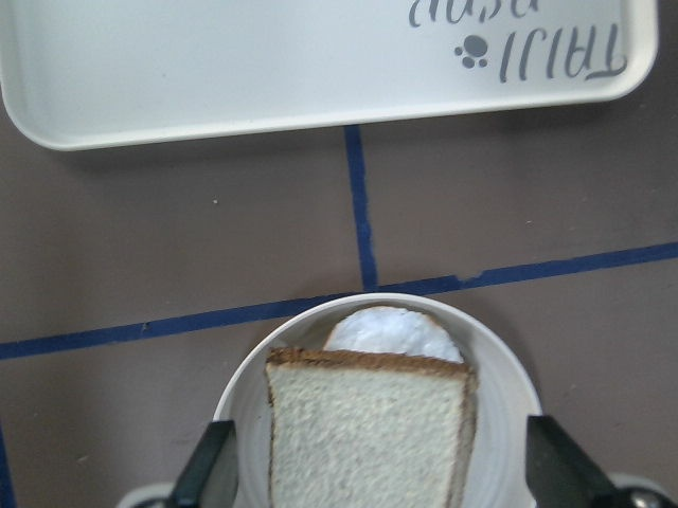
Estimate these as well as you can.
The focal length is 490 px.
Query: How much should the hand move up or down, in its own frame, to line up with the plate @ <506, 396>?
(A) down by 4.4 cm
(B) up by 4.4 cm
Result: A
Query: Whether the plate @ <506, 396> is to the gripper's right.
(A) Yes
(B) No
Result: A
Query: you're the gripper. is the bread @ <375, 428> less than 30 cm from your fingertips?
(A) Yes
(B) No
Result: A
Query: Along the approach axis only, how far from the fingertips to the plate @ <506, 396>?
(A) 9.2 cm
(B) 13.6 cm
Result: B
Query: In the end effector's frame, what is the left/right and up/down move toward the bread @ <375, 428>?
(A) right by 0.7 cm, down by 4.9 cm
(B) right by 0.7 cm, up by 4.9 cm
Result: A
